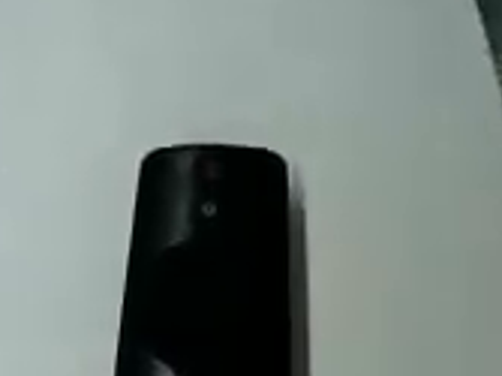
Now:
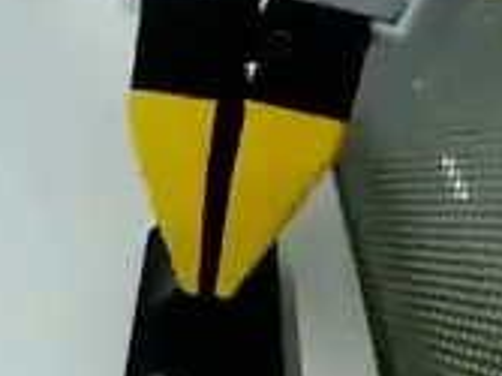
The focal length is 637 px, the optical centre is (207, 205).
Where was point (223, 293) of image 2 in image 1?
moved
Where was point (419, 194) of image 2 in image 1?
out of view
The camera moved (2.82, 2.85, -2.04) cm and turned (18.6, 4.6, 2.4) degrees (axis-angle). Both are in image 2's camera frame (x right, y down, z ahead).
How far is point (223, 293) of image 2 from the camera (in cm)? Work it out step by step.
Match in image 1: it moved, so can't triangulate
Estimated depth ≈ 14.0 cm
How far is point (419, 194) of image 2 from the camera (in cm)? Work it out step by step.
Match in image 1: out of view, so can't triangulate
Estimated depth ≈ 21.3 cm
